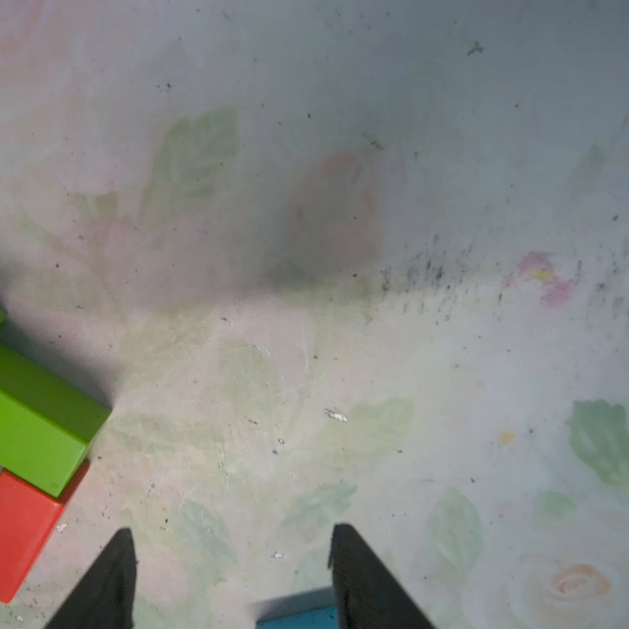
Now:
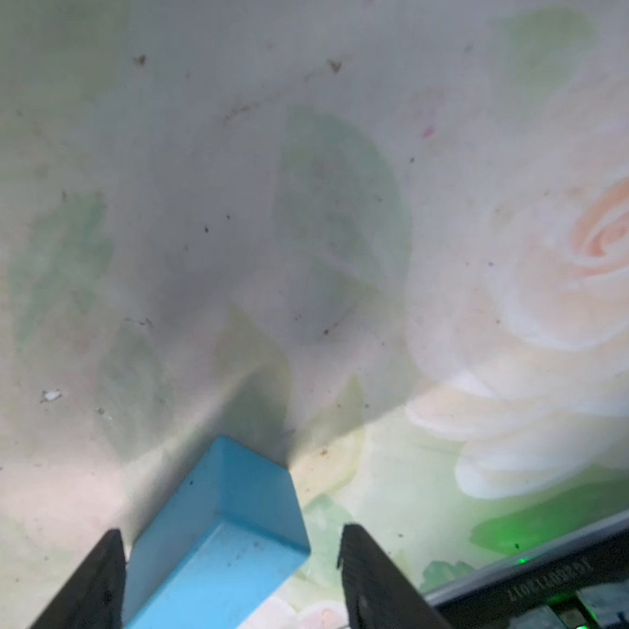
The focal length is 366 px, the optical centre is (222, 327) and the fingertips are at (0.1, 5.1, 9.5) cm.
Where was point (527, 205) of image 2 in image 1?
[535, 558]
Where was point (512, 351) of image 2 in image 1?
[510, 621]
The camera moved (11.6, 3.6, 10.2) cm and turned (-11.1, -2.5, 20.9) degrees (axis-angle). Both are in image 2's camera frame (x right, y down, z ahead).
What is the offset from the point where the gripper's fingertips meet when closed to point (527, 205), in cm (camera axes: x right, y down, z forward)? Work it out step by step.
Same point in image 1: (535, 558)
Lens distortion: small, but non-square pixels can throw off triangulation
Depth by eye ≈ 8.9 cm
Right of the camera ≈ 7.4 cm
Down from the camera ≈ -2.8 cm
Offset = (right, down, depth) - fingertips = (7.4, -2.8, 8.9) - (0.1, 5.1, 9.5) = (7.3, -7.9, -0.6) cm
Between the fingers? no
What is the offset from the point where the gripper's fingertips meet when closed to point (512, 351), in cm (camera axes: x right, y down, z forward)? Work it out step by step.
Same point in image 1: (510, 621)
Lens distortion: small, but non-square pixels can throw off triangulation
Depth by eye ≈ 10.5 cm
Right of the camera = (x - centre x) * depth / focal length = (512 - 222) * 10.5 / 366 = 8.3 cm
Down from the camera = (y - centre y) * depth / focal length = (351 - 327) * 10.5 / 366 = 0.7 cm
Offset = (right, down, depth) - fingertips = (8.3, 0.7, 10.5) - (0.1, 5.1, 9.5) = (8.2, -4.4, 1.0) cm
Between the fingers? no
